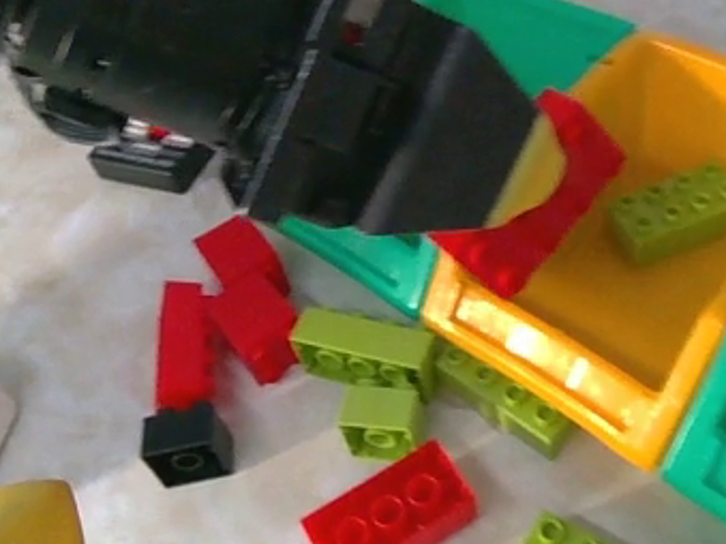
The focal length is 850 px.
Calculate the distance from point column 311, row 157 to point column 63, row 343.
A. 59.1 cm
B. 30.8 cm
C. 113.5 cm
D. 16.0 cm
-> B
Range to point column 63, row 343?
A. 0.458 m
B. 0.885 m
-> A
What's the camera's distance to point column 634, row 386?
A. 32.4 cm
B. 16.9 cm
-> A
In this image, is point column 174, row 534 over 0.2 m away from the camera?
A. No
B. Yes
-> B
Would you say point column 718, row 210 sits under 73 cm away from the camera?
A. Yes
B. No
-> A
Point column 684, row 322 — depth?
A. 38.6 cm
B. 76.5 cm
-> A
